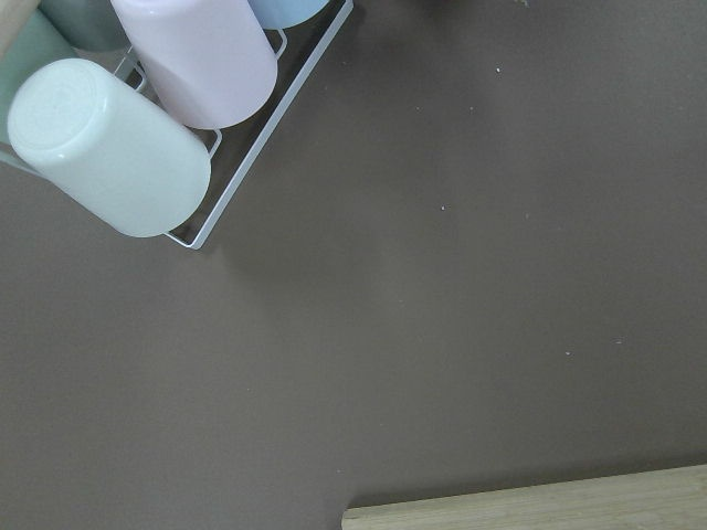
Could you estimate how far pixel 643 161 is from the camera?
1.195ft

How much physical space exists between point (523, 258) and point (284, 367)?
0.624ft

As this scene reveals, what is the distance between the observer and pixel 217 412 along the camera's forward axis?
0.382 meters

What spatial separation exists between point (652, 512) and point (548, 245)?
0.186 meters

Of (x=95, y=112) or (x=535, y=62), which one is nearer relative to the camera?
(x=95, y=112)

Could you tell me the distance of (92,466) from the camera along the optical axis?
38.9 centimetres

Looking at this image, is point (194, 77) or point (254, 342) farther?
point (254, 342)

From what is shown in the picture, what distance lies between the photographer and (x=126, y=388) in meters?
0.391

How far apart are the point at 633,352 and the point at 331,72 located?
0.981 ft

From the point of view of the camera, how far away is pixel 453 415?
364 mm

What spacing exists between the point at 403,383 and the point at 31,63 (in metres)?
0.301

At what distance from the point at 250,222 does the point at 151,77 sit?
0.440ft

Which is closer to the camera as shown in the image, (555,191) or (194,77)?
(194,77)

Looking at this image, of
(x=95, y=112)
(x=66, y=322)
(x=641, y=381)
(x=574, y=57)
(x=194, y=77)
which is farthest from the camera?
(x=66, y=322)

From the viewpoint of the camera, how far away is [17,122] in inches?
9.45

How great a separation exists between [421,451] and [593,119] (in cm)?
26.8

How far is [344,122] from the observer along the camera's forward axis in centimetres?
39.0

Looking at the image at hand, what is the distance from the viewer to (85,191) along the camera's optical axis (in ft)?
0.848

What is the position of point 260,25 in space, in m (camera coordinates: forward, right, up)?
(0.294, -0.054, 0.139)

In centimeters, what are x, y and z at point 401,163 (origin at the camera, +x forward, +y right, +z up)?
(38.3, 3.5, 7.8)

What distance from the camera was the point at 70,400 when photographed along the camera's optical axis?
0.395 metres

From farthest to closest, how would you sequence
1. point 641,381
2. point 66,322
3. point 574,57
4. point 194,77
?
point 66,322
point 574,57
point 641,381
point 194,77

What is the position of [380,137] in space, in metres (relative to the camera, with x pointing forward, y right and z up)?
(0.386, 0.020, 0.098)
